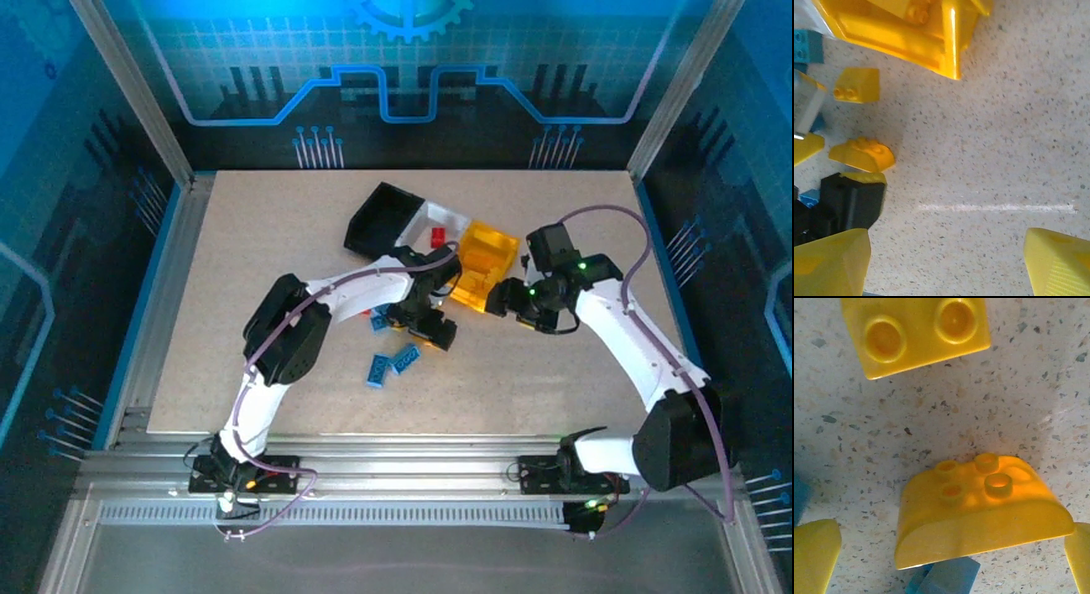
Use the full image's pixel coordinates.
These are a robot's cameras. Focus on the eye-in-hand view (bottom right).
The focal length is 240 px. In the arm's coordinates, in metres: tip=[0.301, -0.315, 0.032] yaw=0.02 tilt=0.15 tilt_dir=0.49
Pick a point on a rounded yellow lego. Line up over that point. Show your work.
Rounded yellow lego: at (979, 514)
Where the gripper would land: (951, 533)
Offset right in the image ≈ 0.007 m
Offset up in the image ≈ 0.019 m
Image right, in the arm's axes = (cos(yaw), sin(yaw)) = (cos(0.02), sin(0.02)) = (1.000, 0.020)
Image up, in the arm's axes = (-sin(yaw), cos(yaw)) = (-0.020, 1.000)
Move = offset right * image right + offset up * image up = 0.007 * (1.000, 0.020) + 0.019 * (-0.020, 1.000) = (0.007, 0.019) m
Target = tip + move = (0.301, -0.315) + (0.007, 0.019) = (0.308, -0.296) m
Distance to move = sqrt(0.007^2 + 0.019^2) = 0.02025 m
Lined up before the move (within 0.02 m)? 0.02025 >= 0.02, so no
